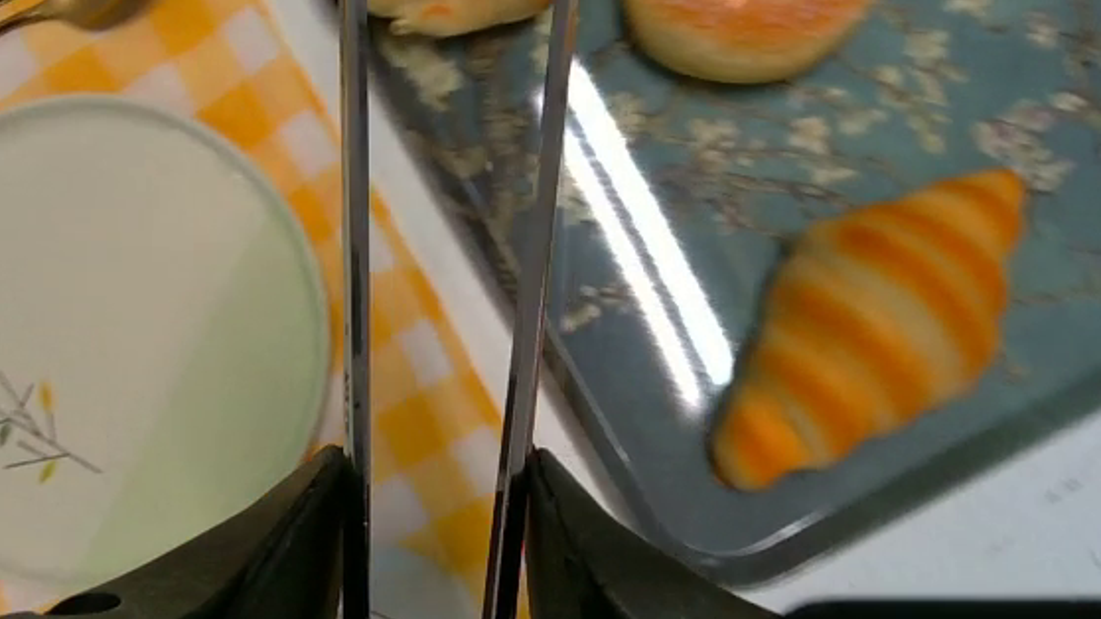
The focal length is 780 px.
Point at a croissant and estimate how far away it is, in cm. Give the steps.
Pixel: (865, 338)
Edges: (725, 398), (1019, 237)
Size in the image = sqrt((1019 - 725)^2 + (398 - 237)^2) = 335 px
Physical size: about 12.0 cm
Depth = focal length * physical size / size in the image = 780 * 12.0 / 335 = 27.9 cm
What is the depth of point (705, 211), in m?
0.316
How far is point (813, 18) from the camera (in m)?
0.280
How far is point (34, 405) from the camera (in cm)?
33.2
